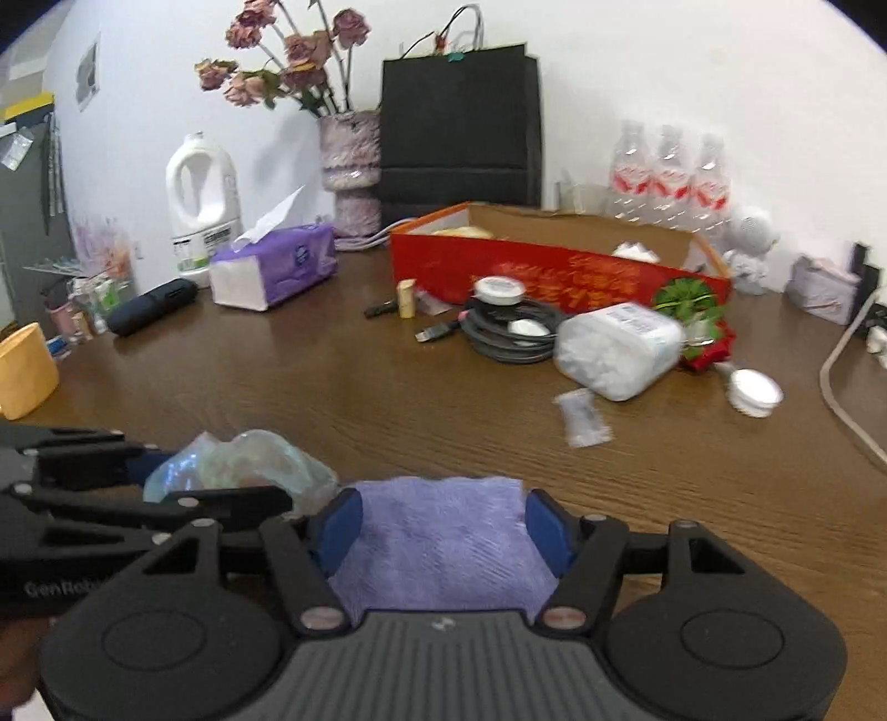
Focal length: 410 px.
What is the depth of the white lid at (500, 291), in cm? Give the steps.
Real size ≈ 4.4 cm
Opposite edges: (474, 291), (525, 291)
Size in pixels = 525 − 474 = 51 px
Depth = focal length × real size ÷ size in pixels = 410 × 4.4 ÷ 51 = 35.4 cm
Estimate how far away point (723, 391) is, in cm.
26.7
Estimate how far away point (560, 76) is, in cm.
49.2
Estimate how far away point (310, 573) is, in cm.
6.8
